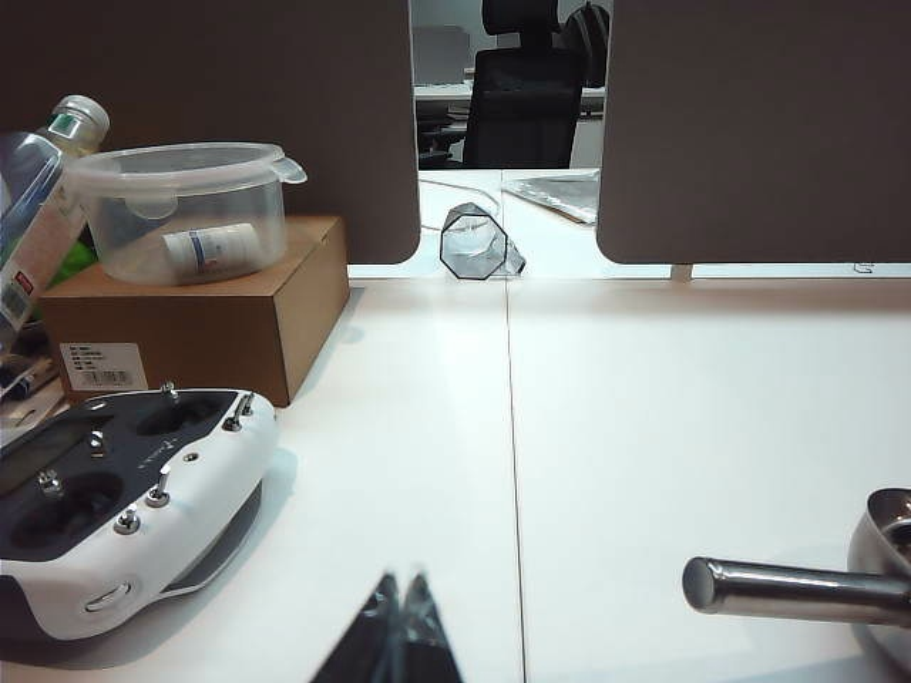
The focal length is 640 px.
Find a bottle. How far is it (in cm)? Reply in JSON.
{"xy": [36, 187], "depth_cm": 44.9}
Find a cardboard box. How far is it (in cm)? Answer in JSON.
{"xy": [201, 305], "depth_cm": 46.8}
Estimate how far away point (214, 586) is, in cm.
33.5
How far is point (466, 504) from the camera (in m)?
0.392
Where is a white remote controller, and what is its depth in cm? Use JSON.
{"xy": [121, 491], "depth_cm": 32.0}
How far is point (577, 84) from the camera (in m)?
2.211
